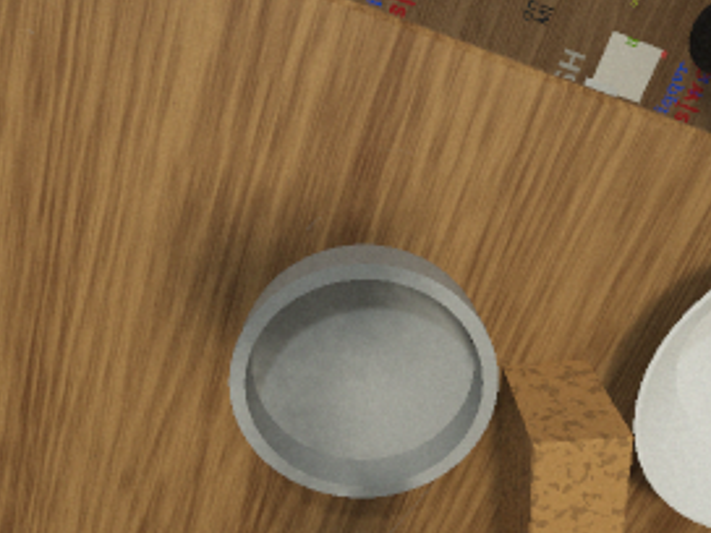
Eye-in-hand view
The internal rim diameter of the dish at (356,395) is 7.2 cm.
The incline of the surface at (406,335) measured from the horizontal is 0°.
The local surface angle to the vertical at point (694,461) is 41°.
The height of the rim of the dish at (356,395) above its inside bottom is 1.4 cm.
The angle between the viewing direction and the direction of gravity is 20°.
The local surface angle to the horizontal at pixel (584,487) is 0°.
